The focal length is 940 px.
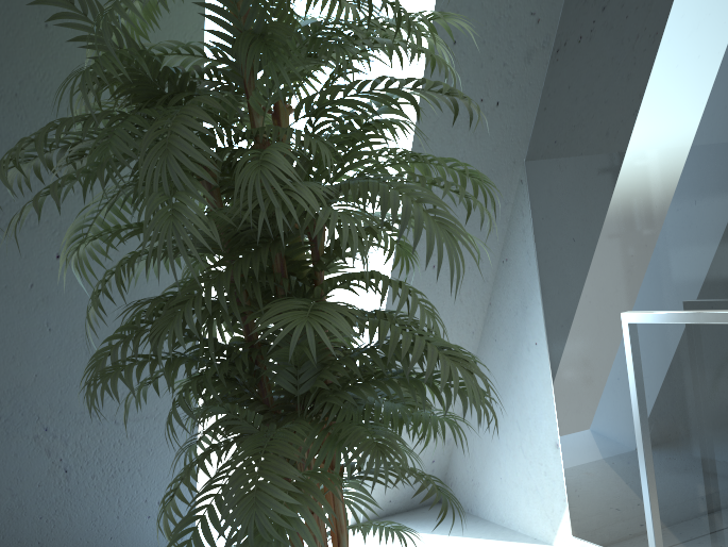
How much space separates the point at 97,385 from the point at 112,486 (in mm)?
1700

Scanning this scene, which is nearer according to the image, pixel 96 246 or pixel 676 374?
pixel 96 246

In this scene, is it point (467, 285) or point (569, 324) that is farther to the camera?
point (467, 285)

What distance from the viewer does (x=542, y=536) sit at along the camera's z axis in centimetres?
338

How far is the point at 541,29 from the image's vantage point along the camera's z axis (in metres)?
2.92

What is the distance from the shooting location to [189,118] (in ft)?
5.35

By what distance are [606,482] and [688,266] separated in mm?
839

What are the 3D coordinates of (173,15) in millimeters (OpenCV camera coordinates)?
(-477, -648, 2447)

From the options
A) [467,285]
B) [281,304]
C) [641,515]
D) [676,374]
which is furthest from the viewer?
[467,285]

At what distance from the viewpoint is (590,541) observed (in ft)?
10.2

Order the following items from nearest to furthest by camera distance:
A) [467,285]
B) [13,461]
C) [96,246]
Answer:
1. [96,246]
2. [13,461]
3. [467,285]

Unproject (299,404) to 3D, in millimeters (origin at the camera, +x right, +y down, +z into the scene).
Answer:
(-126, 257, 1843)

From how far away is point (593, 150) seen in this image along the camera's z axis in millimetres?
2834

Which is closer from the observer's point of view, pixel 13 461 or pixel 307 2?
pixel 307 2

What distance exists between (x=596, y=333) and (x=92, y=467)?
68.2 inches

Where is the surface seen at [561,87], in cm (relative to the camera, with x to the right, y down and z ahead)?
(62, -58, 294)

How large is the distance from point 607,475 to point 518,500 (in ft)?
2.02

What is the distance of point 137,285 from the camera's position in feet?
9.38

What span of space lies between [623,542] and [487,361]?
91 centimetres

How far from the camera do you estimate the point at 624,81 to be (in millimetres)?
2669

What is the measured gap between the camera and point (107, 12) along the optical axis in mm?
1647

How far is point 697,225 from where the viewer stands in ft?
8.09

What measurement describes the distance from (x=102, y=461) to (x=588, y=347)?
5.46 feet
